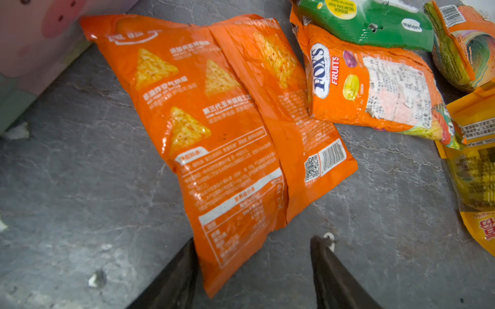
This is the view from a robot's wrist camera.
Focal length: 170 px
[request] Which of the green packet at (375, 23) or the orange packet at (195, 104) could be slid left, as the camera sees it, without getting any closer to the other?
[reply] the orange packet
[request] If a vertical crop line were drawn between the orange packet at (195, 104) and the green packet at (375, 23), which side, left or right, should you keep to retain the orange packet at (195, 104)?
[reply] left
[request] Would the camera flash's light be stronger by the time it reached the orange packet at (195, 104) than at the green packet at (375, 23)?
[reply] yes
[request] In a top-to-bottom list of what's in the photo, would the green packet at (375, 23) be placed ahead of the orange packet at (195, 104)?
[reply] yes
